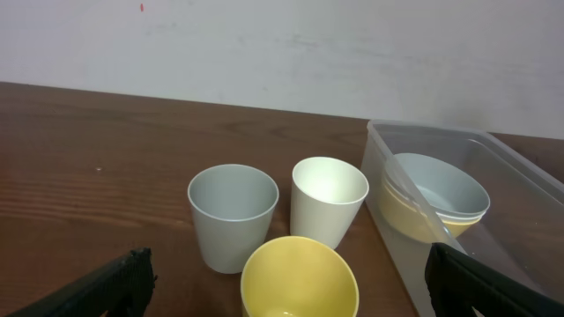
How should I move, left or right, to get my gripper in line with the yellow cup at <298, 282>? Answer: Right.
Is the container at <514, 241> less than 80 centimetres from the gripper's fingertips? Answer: Yep.
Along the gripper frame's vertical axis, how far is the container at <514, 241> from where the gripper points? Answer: Down: 169 millimetres.
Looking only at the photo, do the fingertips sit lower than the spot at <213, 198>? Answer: Yep.
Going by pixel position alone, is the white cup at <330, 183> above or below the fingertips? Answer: Above.
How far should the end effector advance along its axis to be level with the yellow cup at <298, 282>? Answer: Approximately 89 millimetres.
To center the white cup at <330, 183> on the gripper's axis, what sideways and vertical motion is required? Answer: Right: 51 millimetres / down: 94 millimetres.
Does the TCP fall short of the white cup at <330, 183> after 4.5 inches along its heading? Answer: Yep.
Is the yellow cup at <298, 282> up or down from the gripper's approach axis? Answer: Down.
